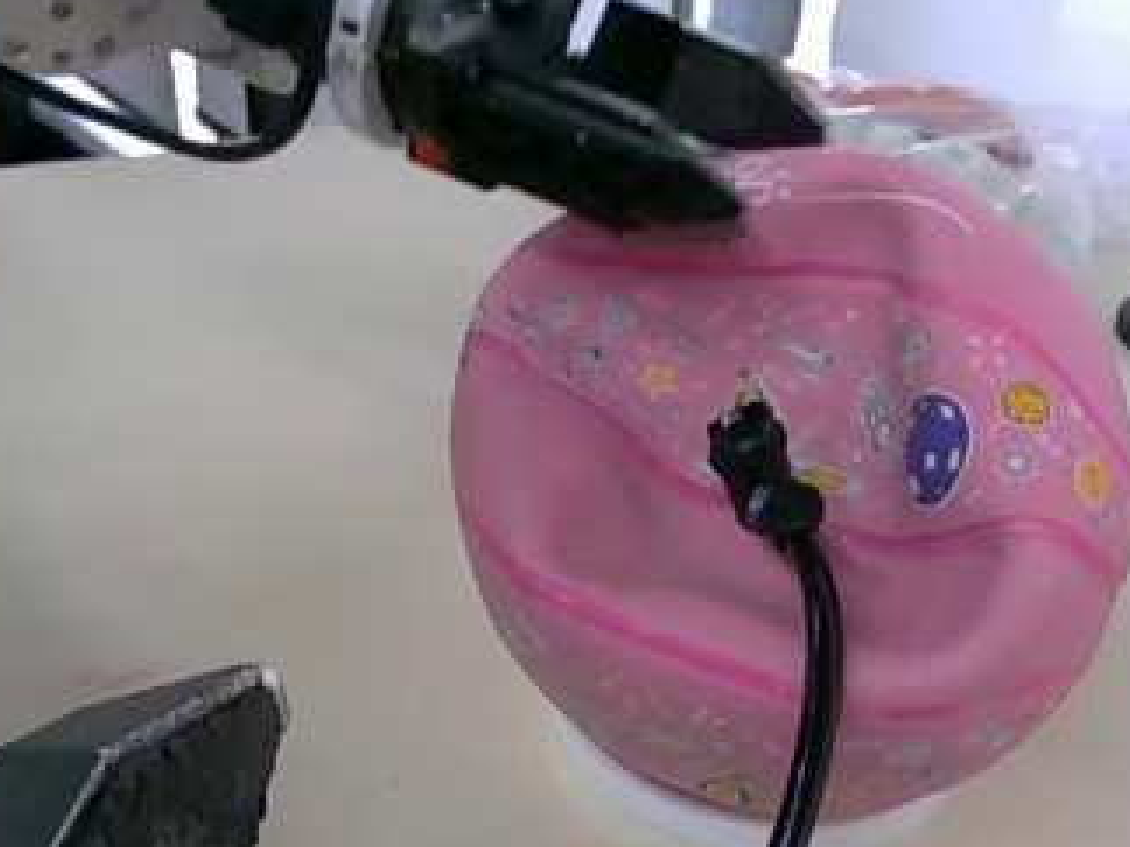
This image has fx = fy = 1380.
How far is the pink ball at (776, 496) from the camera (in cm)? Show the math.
Physical size ≈ 15.5 cm
Opposite edges: (483, 600), (1113, 377)
Apparent size = √((1113 − 483)² + (600 − 377)²) = 668 px
Distance = focal length × physical size / apparent size = 1380 × 15.5 / 668 = 32.0 cm
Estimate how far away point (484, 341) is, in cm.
36.0
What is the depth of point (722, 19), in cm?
82.1
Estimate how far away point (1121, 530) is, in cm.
31.2
